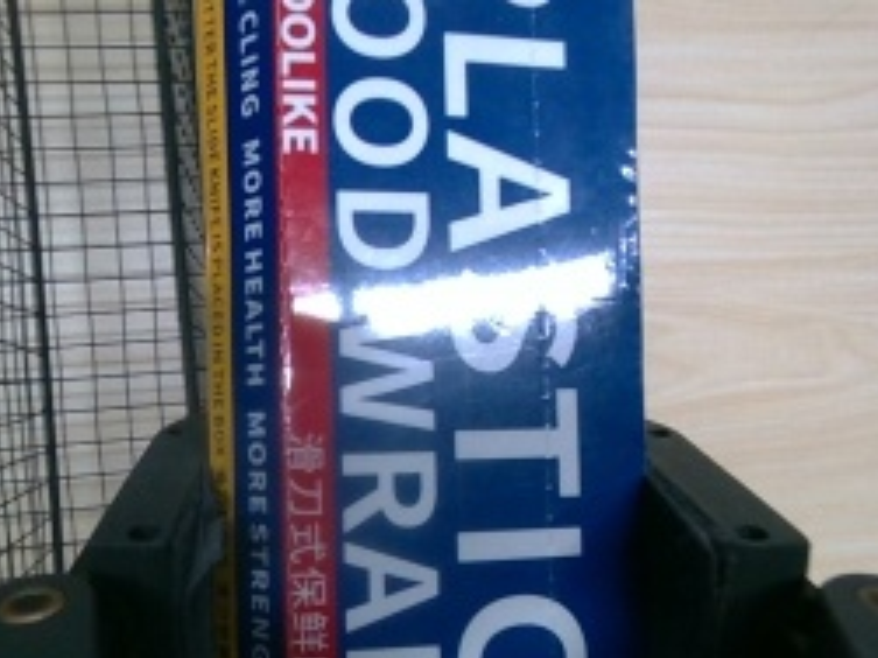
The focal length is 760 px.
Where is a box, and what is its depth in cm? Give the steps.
Pixel: (425, 411)
Endpoints: (213, 423), (643, 413)
Size in the image = sqrt((643 - 213)**2 + (423 - 413)**2) = 430 px
Physical size ~ 4.7 cm
Distance from the camera = focal length * physical size / size in the image = 760 * 4.7 / 430 = 8.3 cm
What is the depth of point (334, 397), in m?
0.08
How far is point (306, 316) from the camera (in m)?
0.08
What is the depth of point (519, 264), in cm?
8.2
